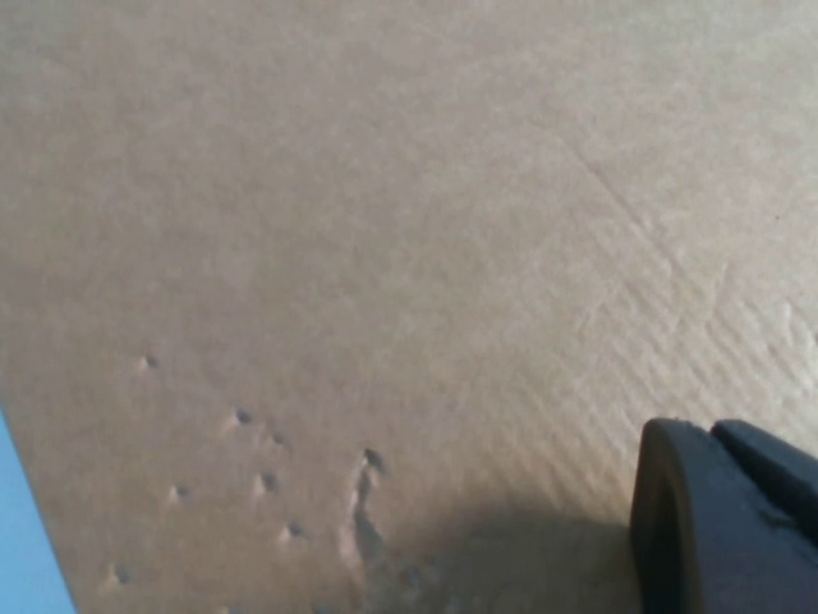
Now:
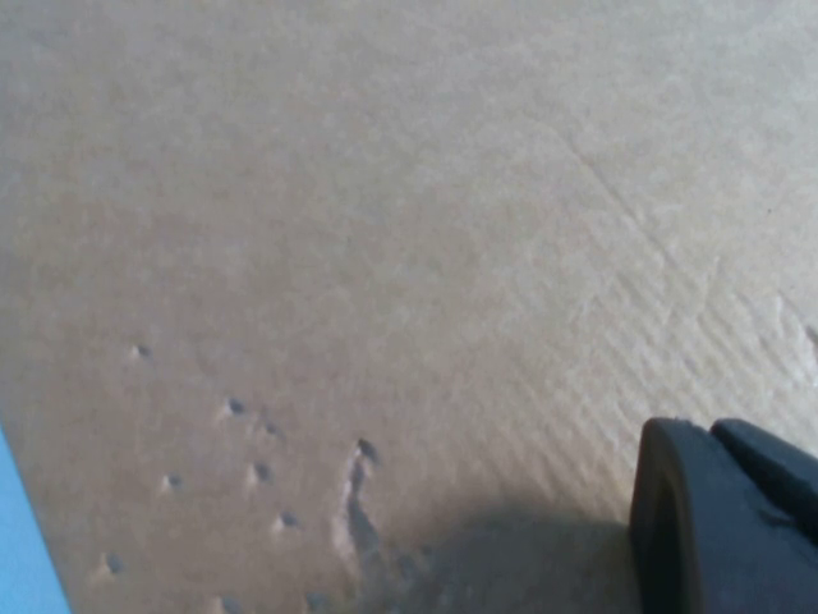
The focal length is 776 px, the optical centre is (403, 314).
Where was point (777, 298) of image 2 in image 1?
[786, 305]
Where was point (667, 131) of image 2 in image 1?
[674, 138]
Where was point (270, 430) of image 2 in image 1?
[277, 440]
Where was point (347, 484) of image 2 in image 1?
[353, 494]
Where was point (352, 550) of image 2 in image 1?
[358, 560]
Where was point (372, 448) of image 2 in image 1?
[378, 457]
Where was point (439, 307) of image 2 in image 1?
[445, 316]
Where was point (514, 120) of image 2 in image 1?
[520, 129]
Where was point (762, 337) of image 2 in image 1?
[771, 344]
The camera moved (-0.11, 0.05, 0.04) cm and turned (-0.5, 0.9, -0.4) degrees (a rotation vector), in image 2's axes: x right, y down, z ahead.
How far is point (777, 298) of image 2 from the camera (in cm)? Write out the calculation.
In image 1: (786, 305)
Lens distortion: small
Corrected for the turn = (786, 305) rotated by (0.5, -0.9, 0.4) degrees = (771, 301)
Disparity in x = 771 - 777 = -6 px, too small to triangulate
Depth by eye ~ 15.2 cm
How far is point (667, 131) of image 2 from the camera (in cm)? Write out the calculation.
In image 1: (674, 138)
Lens distortion: small
Corrected for the turn = (674, 138) rotated by (0.5, -0.9, 0.4) degrees = (662, 134)
Disparity in x = 662 - 667 = -5 px, too small to triangulate
Depth by eye ~ 17.1 cm
